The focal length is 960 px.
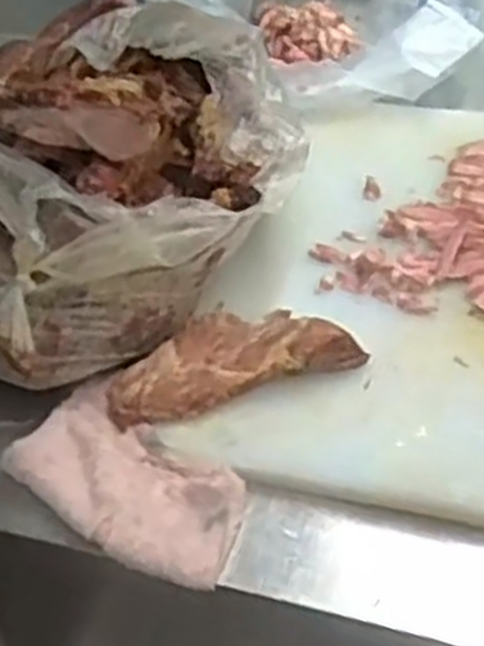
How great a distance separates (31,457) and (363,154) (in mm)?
368

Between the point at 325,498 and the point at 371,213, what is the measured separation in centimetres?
24.8

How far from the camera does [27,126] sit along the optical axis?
0.698 meters

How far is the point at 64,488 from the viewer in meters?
0.655

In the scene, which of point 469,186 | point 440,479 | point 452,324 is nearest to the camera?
point 440,479

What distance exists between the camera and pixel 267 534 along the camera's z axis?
633mm

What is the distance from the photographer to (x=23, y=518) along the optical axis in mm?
667

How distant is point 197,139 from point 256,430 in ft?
0.807

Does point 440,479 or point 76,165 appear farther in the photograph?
point 76,165

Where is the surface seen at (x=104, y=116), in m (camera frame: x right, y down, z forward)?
(-0.095, -0.144, 0.666)

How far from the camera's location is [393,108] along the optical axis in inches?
33.43

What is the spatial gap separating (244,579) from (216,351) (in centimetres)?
15.5

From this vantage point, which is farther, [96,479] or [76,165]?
[76,165]

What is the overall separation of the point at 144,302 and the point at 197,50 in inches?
8.33

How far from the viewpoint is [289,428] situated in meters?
0.656

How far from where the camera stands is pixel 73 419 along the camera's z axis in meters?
0.682

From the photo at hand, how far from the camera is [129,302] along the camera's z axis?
2.177ft

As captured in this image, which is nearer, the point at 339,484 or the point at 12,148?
the point at 339,484

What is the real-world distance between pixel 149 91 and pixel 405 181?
23.5 cm

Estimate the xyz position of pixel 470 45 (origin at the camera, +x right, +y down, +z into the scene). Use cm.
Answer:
(20.7, -25.1, 84.7)

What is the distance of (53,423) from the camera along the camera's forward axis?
2.239ft

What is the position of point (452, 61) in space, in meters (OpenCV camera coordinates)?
(0.189, -0.235, 0.842)

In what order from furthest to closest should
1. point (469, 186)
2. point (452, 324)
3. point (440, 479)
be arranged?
point (469, 186) → point (452, 324) → point (440, 479)
